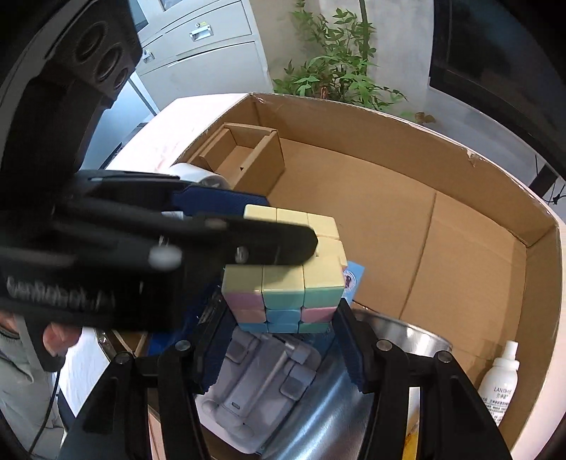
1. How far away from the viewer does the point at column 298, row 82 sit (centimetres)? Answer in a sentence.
The distance from the camera to the point at column 298, row 82 is 54.7 cm.
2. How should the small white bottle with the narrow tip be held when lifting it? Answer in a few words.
Upright, gently around its body.
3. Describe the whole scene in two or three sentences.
A black gripper holds a pastel-coloured puzzle cube over an open cardboard box. Inside the box are a shiny silver cylindrical object, a pale plastic item, a small white bottle and a smaller cardboard box, among other things. Behind it are a green leafy plant, a light-coloured cabinet with drawers and part of a dark screen-like panel.
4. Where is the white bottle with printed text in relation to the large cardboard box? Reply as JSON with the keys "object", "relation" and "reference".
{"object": "white bottle", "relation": "in", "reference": "cardboard box"}
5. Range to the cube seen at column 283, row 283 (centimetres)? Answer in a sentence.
Looking through the camera, the cube seen at column 283, row 283 is about 9.8 cm away.
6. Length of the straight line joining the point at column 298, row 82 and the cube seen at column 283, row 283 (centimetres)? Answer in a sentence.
A string stretched from the point at column 298, row 82 to the cube seen at column 283, row 283 would measure 69.3 cm.
